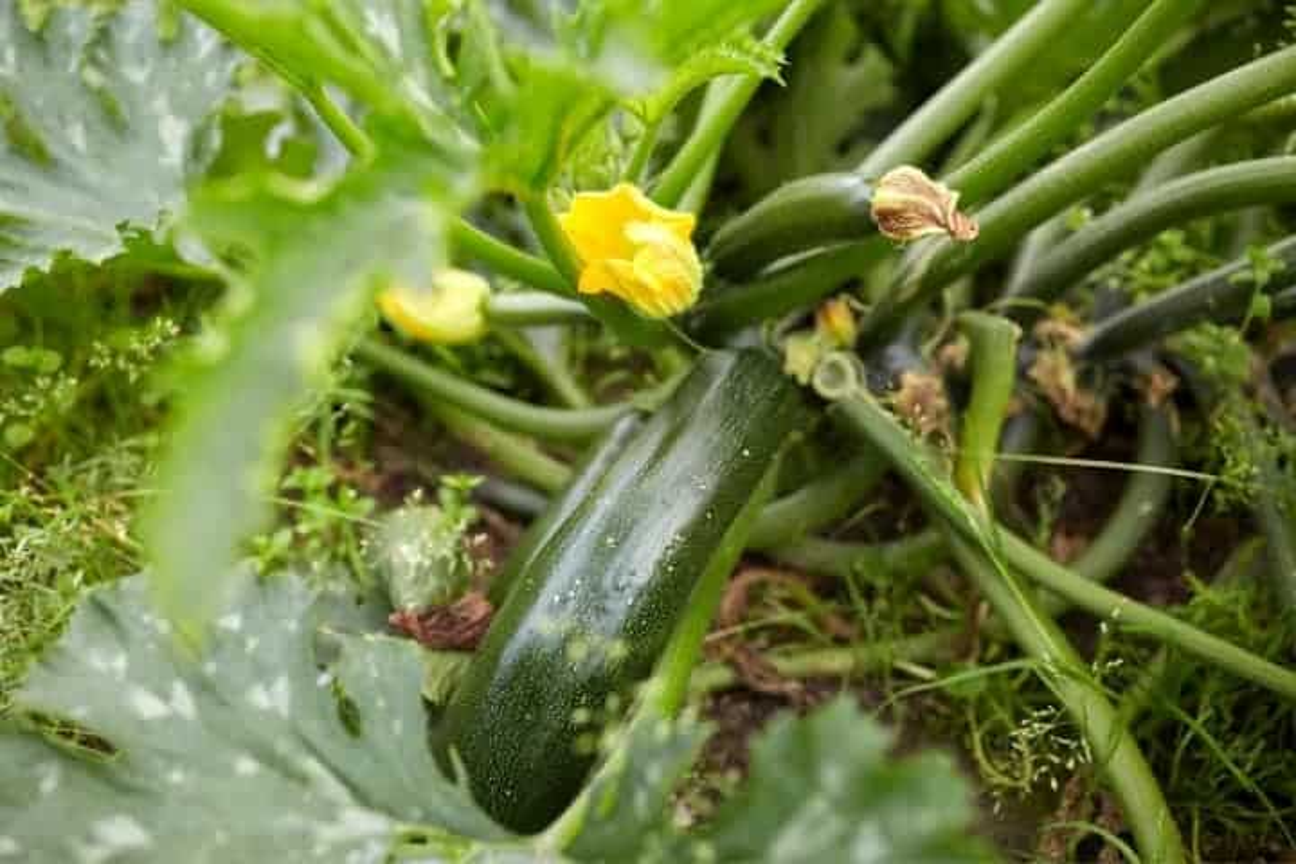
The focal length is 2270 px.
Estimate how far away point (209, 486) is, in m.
0.604
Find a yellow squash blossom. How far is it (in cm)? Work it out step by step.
Location: (634, 251)
Edges: (573, 200), (695, 297)
Size in the image = sqrt((695 - 573)**2 + (297 - 200)**2) = 156 px
Physical size ~ 6.1 cm
Depth = focal length * physical size / size in the image = 2270 * 6.1 / 156 = 88.8 cm
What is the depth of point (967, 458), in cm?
99.0
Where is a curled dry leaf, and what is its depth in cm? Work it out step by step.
Location: (447, 623)
Edges: (391, 625), (494, 614)
Size in the image = sqrt((494 - 391)**2 + (625 - 614)**2) = 104 px
Physical size ~ 4.3 cm
Depth = focal length * physical size / size in the image = 2270 * 4.3 / 104 = 93.9 cm
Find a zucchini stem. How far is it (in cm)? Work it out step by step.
Location: (495, 400)
Edges: (355, 353), (661, 396)
Size in the image = sqrt((661 - 355)**2 + (396 - 353)**2) = 309 px
Physical size ~ 14.7 cm
Depth = focal length * physical size / size in the image = 2270 * 14.7 / 309 = 108.0 cm
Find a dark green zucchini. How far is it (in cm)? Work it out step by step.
Location: (612, 587)
Edges: (476, 796), (760, 353)
Size in the image = sqrt((760 - 476)**2 + (796 - 353)**2) = 526 px
Physical size ~ 20.7 cm
Depth = focal length * physical size / size in the image = 2270 * 20.7 / 526 = 89.3 cm
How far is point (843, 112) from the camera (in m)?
1.193
